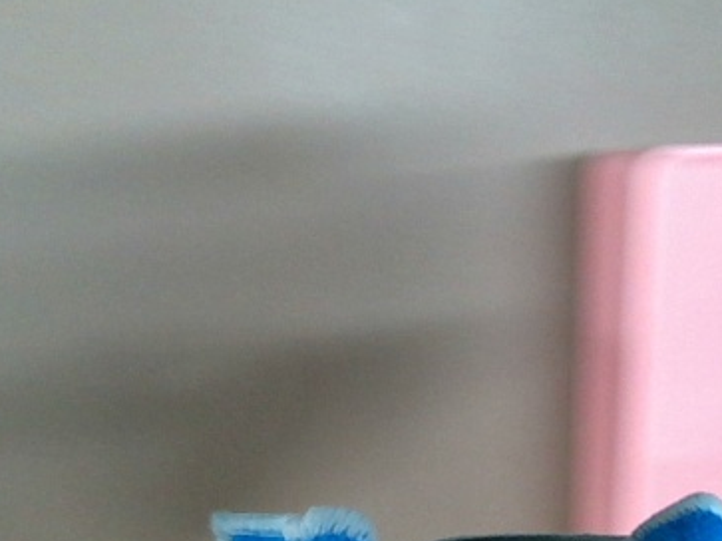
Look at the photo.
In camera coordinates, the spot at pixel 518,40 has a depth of 0.410 meters.
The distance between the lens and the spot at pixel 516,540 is 0.185 meters.
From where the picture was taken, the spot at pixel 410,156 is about 0.423 meters away.
